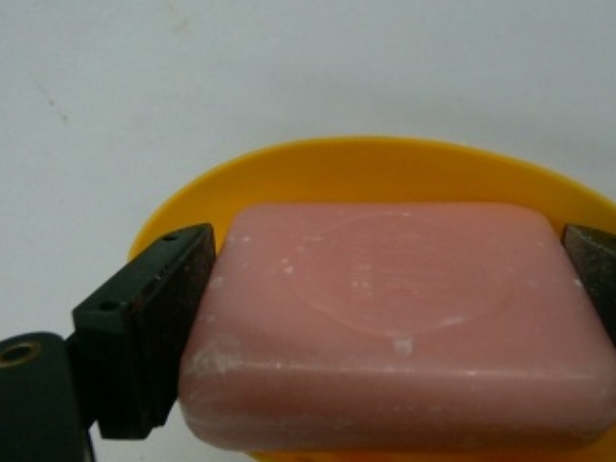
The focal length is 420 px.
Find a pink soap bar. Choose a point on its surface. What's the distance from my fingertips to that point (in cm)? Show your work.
Where the fingertips would meet: at (382, 255), depth ≈ 11.2 cm
Pink soap bar: at (399, 332), depth ≈ 6.9 cm
Forward = object depth - fingertip depth = 6.9 - 11.2 = -4.3 cm
Right of the fingertips ≈ -0.1 cm
Down from the fingertips ≈ 1.0 cm
Distance = √(forward² + right² + down²) = √((-4.3)² + (-0.1)² + 1.0²) = 4.4 cm
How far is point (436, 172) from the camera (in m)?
0.087
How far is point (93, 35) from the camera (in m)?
0.212
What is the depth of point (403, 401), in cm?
6.4
